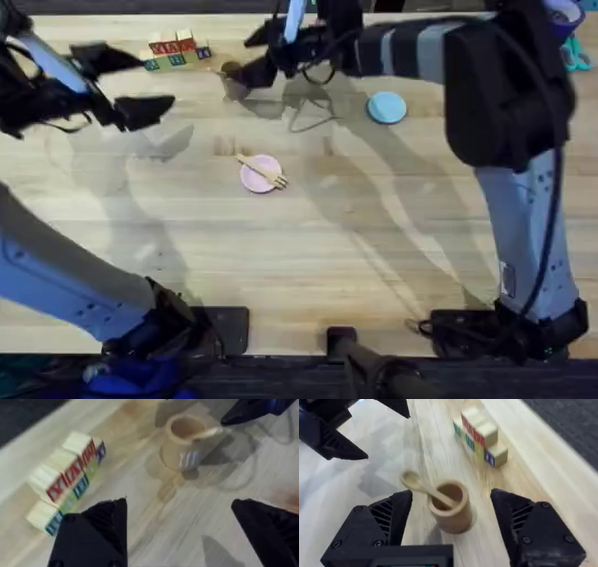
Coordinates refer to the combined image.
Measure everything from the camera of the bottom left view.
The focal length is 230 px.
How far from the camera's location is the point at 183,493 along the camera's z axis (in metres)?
0.330

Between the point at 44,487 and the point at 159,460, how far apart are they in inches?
6.86

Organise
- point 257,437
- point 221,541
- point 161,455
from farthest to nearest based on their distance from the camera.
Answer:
point 257,437, point 161,455, point 221,541

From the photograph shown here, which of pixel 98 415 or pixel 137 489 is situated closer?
pixel 137 489

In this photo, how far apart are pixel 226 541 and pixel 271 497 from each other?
0.093 metres

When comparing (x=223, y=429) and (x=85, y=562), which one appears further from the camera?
(x=223, y=429)

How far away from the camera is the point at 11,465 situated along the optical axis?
34.9cm

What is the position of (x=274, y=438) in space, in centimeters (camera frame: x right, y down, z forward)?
(19.6, -6.9, 38.9)

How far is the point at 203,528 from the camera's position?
0.304 metres

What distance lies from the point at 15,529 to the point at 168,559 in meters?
0.205

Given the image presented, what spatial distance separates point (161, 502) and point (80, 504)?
0.367 feet

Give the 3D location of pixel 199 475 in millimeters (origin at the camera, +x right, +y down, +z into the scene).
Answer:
(72, -11, 347)

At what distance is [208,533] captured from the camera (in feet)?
0.985

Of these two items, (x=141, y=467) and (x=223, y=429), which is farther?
(x=223, y=429)

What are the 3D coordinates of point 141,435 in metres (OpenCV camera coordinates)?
(-0.015, -0.078, 0.388)

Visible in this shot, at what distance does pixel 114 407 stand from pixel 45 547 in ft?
0.883

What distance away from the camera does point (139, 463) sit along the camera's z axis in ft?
1.173

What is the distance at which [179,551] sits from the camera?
28.7cm

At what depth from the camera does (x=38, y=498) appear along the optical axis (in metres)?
0.321

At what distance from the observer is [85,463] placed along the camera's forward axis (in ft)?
1.010

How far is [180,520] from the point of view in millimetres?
309

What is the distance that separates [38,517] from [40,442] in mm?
158

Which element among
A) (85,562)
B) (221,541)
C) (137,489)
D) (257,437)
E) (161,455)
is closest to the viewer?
(85,562)
